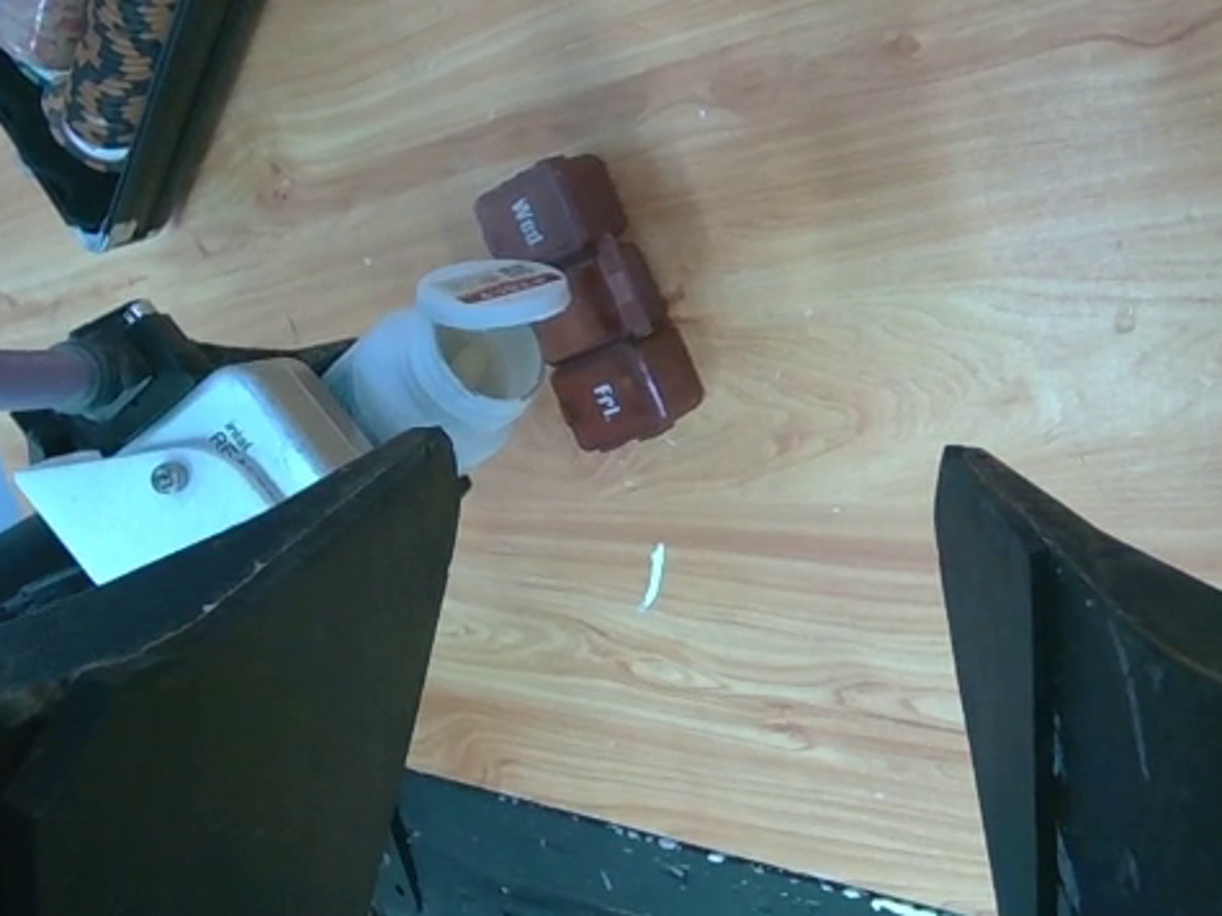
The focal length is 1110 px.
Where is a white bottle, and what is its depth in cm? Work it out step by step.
Location: (438, 369)
Edges: (414, 303), (523, 412)
Span in the image = sqrt((523 - 414)**2 + (412 - 303)**2) = 154 px
Physical span ~ 4.1 cm
Depth = focal length * physical span / span in the image = 1110 * 4.1 / 154 = 29.6 cm
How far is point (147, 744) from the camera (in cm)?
7.4
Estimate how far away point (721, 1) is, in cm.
29.3
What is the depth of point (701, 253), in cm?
32.3
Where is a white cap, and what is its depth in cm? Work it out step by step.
Location: (484, 292)
Edges: (418, 295), (569, 295)
Span in the image = 569 - 418 = 151 px
Physical span ~ 4.2 cm
Depth = focal length * physical span / span in the image = 1110 * 4.2 / 151 = 30.9 cm
